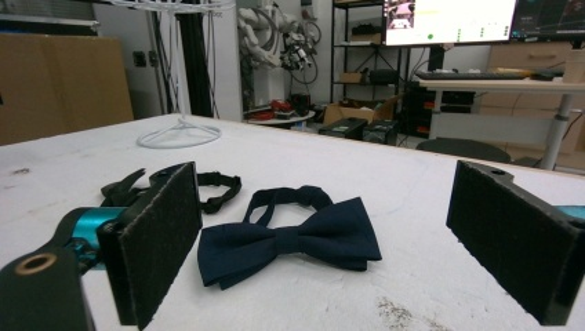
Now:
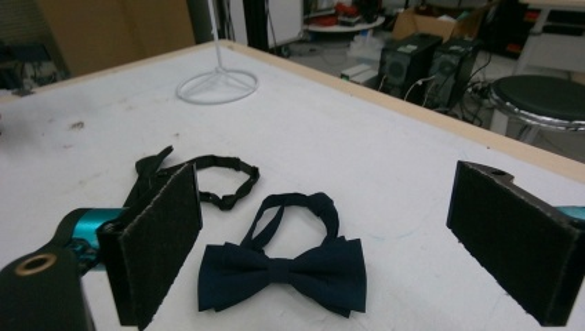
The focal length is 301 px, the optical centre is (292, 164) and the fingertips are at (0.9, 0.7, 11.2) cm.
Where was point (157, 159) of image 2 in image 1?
[129, 179]
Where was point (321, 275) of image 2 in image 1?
[331, 235]
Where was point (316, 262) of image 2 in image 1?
[324, 222]
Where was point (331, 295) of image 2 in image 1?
[346, 250]
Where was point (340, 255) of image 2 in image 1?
[345, 213]
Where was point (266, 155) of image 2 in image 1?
[244, 174]
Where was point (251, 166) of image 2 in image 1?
[232, 177]
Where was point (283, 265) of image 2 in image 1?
[291, 230]
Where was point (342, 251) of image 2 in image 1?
[347, 209]
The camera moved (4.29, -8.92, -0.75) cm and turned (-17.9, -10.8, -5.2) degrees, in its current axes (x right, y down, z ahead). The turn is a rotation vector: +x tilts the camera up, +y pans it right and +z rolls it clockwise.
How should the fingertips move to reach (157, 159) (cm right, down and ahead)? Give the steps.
Same point in image 1: (129, 179)
Lens distortion: small
With the camera's turn undone = (129, 179) rotated by (17.9, 10.8, 5.2) degrees = (195, 74)
Parallax in y = 74 − 159 = -85 px
Pixels from centre = 74 − 164 = -90 px
Depth = (focal length × move down − pixels from centre × move ahead) ÷ parallax = (301 × (-8.92) − (-90) × (-0.75)) ÷ (-85) = (-2684.92 − 67.5) ÷ (-85) = -2752.42 ÷ (-85) = 32.4 cm
Right of the camera = (x − centre x) × depth ÷ focal length = (157 − 292) × 32.4 ÷ 301 = -14.5 cm
Down from the camera = (y − centre y) × depth ÷ focal length = (159 − 164) × 32.4 ÷ 301 = -0.5 cm
From the fingertips = (right, down, depth) − fingertips = (-14.5, -0.5, 32.4) − (0.9, 0.7, 11.2) = (-15.4, -1.2, 21.2) cm
Would the fingertips close on that exact spot? no
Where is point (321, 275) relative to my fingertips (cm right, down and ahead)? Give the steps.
Same point in image 1: (331, 235)
Lens distortion: small
With the camera's turn undone = (331, 235) rotated by (17.9, 10.8, 5.2) degrees = (387, 146)
Parallax in y = 146 − 275 = -129 px
Pixels from centre = 146 − 164 = -18 px
Depth = (focal length × move down − pixels from centre × move ahead) ÷ parallax = (301 × (-8.92) − (-18) × (-0.75)) ÷ (-129) = (-2684.92 − 13.5) ÷ (-129) = -2698.42 ÷ (-129) = 20.9 cm
Right of the camera = (x − centre x) × depth ÷ focal length = (321 − 292) × 20.9 ÷ 301 = 2.0 cm
Down from the camera = (y − centre y) × depth ÷ focal length = (275 − 164) × 20.9 ÷ 301 = 7.7 cm
From the fingertips = (right, down, depth) − fingertips = (2.0, 7.7, 20.9) − (0.9, 0.7, 11.2) = (1.1, 7.0, 9.7) cm
Would the fingertips close on that exact spot? no
